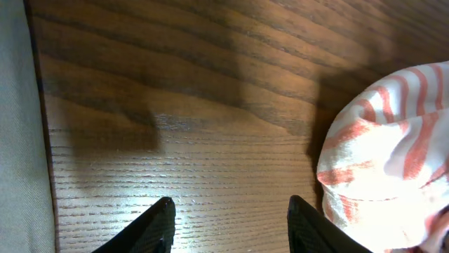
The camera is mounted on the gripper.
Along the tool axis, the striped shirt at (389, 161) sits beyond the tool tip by 39 millimeters.
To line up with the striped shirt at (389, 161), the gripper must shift right.
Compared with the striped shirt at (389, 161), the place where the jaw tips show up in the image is lower.
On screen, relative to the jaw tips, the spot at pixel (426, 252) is lower.
